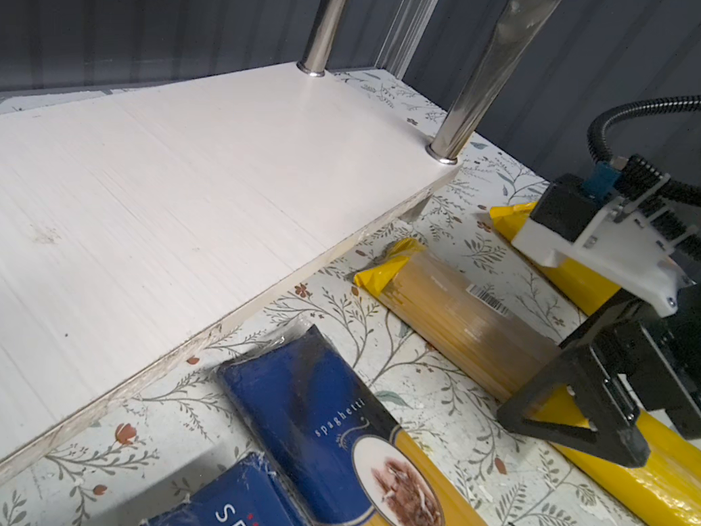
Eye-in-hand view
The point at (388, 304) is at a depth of 38 cm.
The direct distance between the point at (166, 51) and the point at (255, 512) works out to 51 cm.
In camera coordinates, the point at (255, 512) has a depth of 19 cm.
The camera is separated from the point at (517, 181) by 67 cm.
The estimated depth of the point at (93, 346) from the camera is 17 cm.
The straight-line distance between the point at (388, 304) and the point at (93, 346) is 24 cm.
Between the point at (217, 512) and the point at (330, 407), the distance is 9 cm.
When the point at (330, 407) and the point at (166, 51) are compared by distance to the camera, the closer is the point at (330, 407).
